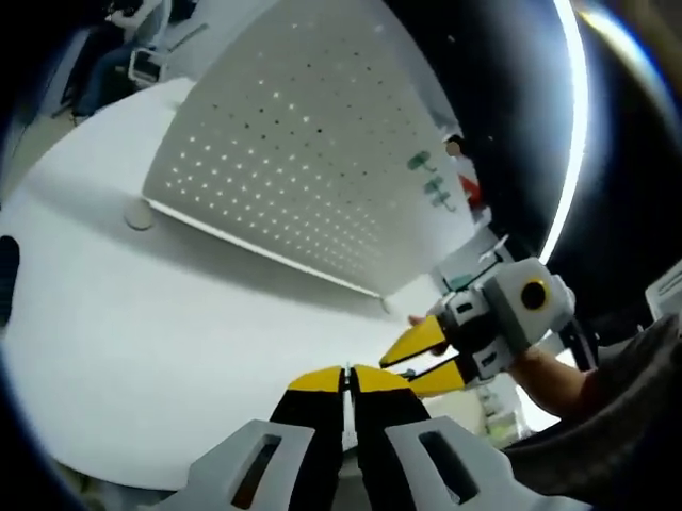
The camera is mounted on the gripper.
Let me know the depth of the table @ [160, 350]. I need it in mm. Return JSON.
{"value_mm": 164}
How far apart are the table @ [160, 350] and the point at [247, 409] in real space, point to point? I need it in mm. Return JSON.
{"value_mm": 119}
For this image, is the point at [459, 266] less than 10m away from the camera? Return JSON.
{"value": true}
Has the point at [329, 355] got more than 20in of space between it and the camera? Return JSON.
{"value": false}
